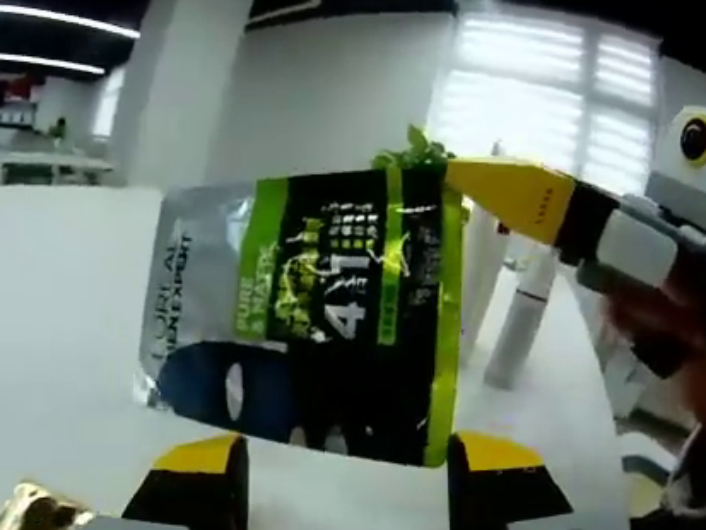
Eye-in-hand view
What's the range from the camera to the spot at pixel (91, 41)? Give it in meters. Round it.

3.28

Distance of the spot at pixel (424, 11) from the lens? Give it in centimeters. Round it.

246

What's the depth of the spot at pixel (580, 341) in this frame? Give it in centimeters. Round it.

49

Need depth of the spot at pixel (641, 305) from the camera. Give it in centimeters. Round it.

12

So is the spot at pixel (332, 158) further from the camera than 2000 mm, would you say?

Yes

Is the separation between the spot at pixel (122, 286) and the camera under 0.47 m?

Yes

